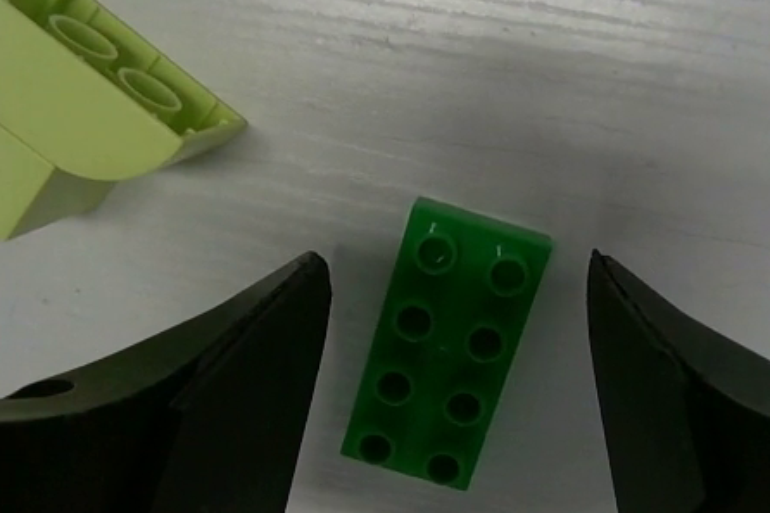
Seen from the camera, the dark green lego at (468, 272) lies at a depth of 0.15 metres.
